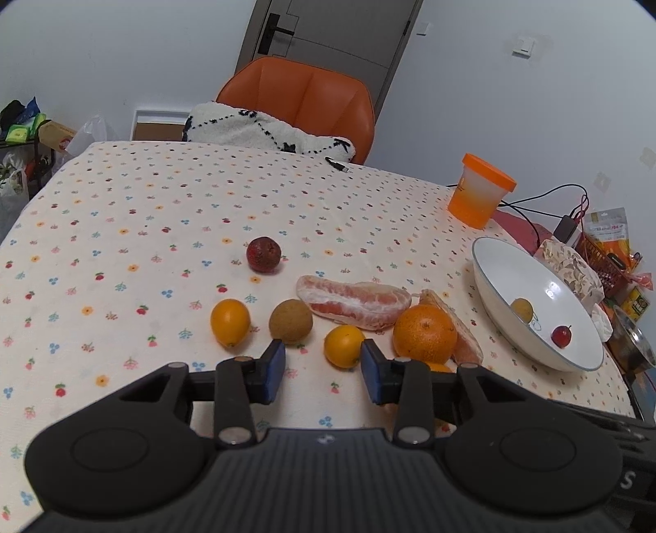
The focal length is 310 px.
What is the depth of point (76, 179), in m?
0.236
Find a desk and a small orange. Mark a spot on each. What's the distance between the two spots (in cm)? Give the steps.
Desk: at (122, 213), depth ≈ 22.0 cm
Small orange: at (344, 347), depth ≈ 16.5 cm
Difference in the image plane ≈ 20.9 cm
Depth difference = 22.0 − 16.5 = 5.5 cm
Straight-line distance = √(difference in the image plane² + depth difference²) = √(20.9² + 5.5²) = 21.6 cm
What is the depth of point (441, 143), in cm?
124.1
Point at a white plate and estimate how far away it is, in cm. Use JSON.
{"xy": [491, 295], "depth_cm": 23.6}
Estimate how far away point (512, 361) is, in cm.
22.7
